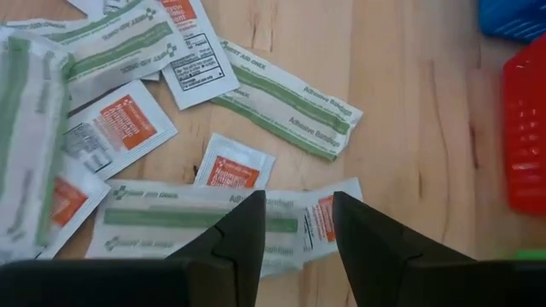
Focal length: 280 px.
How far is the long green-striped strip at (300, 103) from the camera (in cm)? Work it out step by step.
Physical size ≈ 6.7 cm
Edge pixels: (234, 70), (348, 128)
Apparent size = sqrt((348 - 234)^2 + (128 - 70)^2) = 128 px
Depth = focal length * physical size / apparent size = 280 * 6.7 / 128 = 14.7 cm
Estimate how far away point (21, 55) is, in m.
0.12
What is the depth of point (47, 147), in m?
0.12
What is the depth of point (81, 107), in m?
0.13
